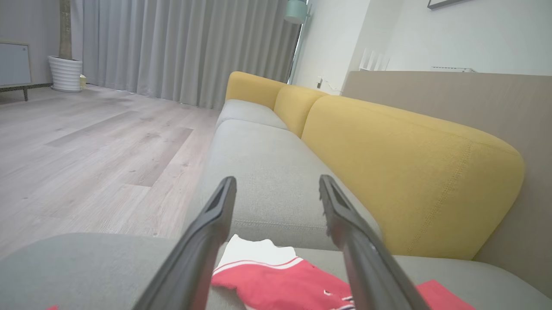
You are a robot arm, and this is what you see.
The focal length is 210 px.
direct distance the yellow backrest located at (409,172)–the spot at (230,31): 337.5 cm
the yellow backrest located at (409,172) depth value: 63.0 cm
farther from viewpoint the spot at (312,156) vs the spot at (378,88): the spot at (378,88)
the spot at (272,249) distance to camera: 39.9 cm
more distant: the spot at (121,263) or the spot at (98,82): the spot at (98,82)
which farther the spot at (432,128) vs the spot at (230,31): the spot at (230,31)
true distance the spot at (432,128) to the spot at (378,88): 81.7 cm
